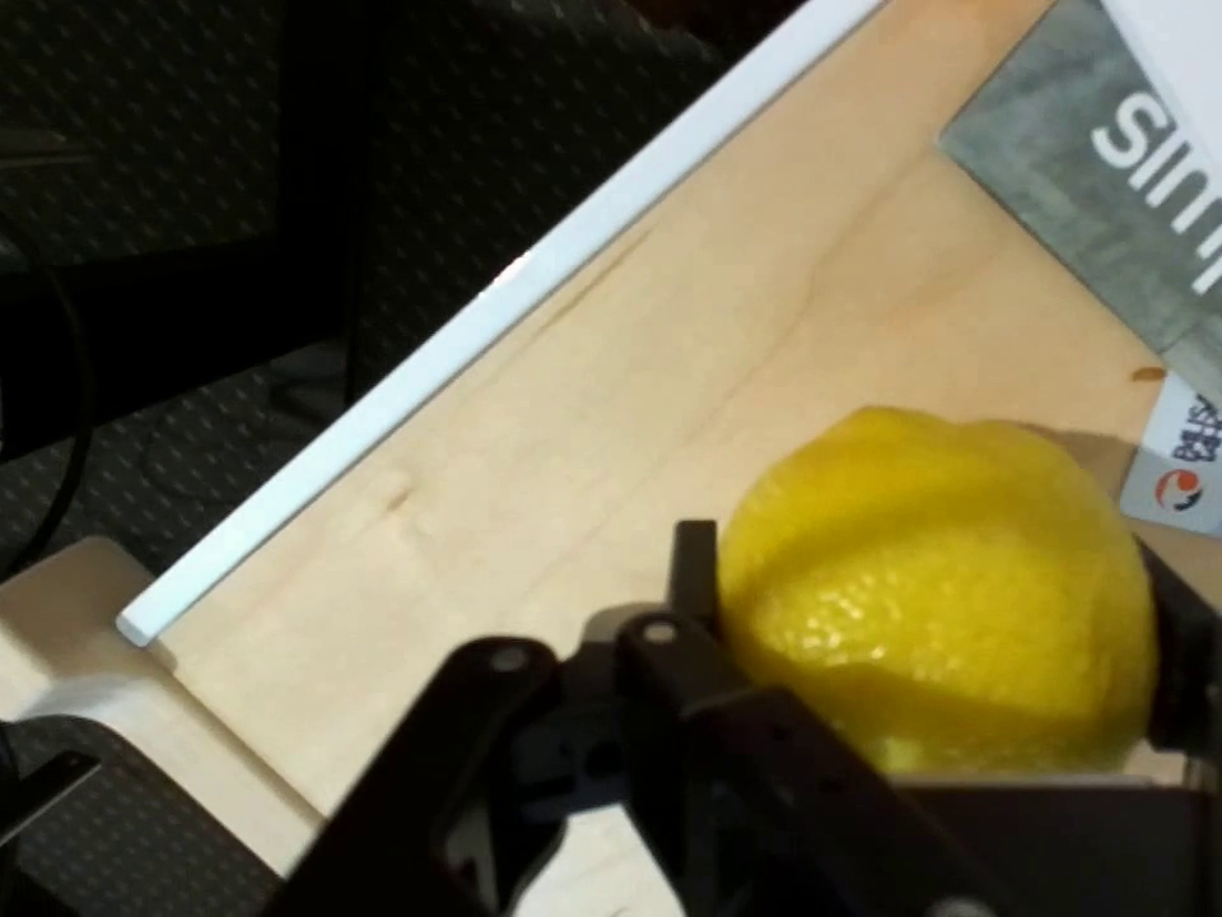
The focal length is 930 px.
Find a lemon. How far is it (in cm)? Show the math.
Pixel: (933, 575)
Opposite edges: (721, 590), (1148, 590)
Apparent span = 1148 - 721 = 427 px
True span: about 6.0 cm
Depth = focal length * true span / apparent span = 930 * 6.0 / 427 = 13.1 cm
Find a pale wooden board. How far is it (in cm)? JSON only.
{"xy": [826, 284], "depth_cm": 17.3}
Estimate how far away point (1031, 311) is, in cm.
17.4
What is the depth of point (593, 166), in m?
0.86
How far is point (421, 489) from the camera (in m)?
0.19
